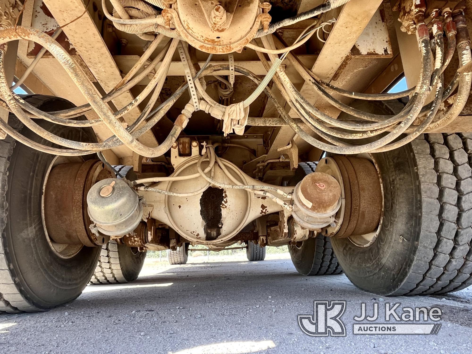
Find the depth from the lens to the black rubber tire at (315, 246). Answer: 129.4 inches.
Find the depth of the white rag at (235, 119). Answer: 68.3 inches.
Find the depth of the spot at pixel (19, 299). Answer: 70.7 inches.
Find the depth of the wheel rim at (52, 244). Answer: 80.3 inches.
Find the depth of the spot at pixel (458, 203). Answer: 72.0 inches.
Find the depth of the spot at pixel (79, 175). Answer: 80.7 inches.
